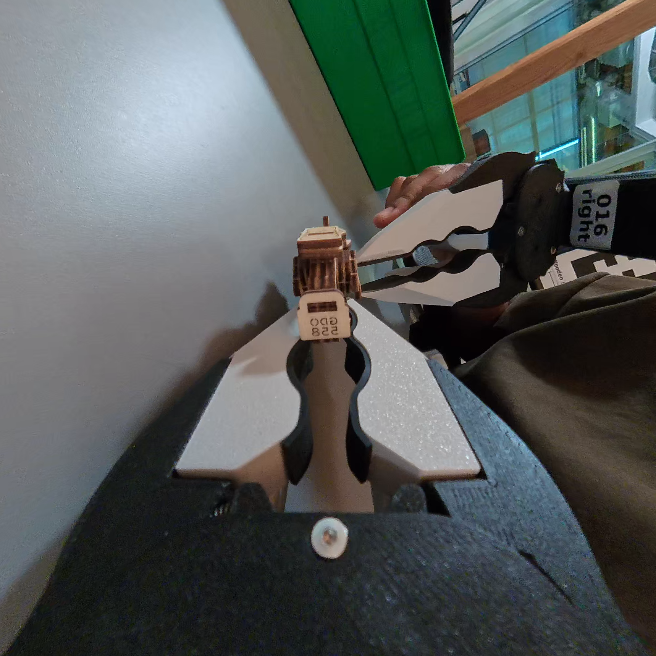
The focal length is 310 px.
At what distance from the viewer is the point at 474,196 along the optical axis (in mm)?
170

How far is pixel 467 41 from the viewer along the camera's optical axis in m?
4.920

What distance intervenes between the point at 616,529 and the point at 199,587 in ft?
0.856

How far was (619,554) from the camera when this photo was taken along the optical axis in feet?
0.597

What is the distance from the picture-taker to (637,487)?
19.7cm

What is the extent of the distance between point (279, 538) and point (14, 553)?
6.3 cm

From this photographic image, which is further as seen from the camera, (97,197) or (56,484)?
(97,197)

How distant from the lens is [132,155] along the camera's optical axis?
4.41 inches

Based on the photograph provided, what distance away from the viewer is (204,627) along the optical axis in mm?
42

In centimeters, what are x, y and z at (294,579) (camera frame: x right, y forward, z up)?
(-0.5, 4.6, -3.7)

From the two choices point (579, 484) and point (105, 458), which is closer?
point (105, 458)

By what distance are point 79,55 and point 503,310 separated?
1.414ft

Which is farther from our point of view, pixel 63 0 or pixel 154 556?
pixel 63 0

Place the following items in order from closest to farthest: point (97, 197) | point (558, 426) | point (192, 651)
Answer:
point (192, 651), point (97, 197), point (558, 426)

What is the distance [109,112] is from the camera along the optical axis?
0.355 ft

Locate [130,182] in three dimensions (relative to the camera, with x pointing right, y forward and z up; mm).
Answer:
(-69, 109, 51)

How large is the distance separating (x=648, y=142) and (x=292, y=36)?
14.127ft

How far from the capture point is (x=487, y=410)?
0.077m

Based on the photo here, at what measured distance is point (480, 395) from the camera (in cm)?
30.8

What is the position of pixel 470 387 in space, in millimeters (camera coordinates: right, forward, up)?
(152, 325, -63)

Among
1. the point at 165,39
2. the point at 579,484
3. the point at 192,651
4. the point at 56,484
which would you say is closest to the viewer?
the point at 192,651

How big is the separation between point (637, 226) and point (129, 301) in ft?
0.819

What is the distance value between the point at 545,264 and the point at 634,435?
0.480ft
